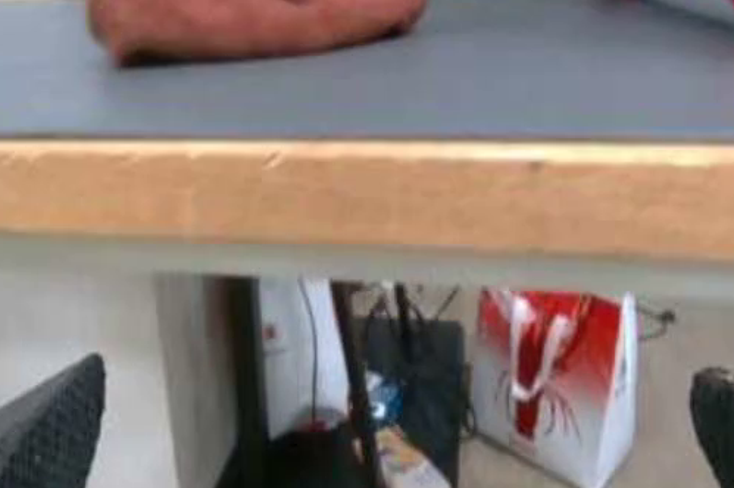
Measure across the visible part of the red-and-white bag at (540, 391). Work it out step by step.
Physical size ~ 30.2 cm
Opposite edges: (472, 389), (634, 396)
Apparent size = sqrt((634 - 472)**2 + (396 - 389)**2) = 162 px
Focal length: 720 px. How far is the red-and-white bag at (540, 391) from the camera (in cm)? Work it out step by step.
Depth = focal length * physical size / apparent size = 720 * 30.2 / 162 = 134.2 cm
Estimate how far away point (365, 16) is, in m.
0.326
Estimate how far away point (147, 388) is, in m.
1.043
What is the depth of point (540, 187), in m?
0.198
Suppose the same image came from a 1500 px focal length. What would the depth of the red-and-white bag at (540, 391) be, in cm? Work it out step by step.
Depth = focal length * physical size / apparent size = 1500 * 30.2 / 162 = 279.6 cm
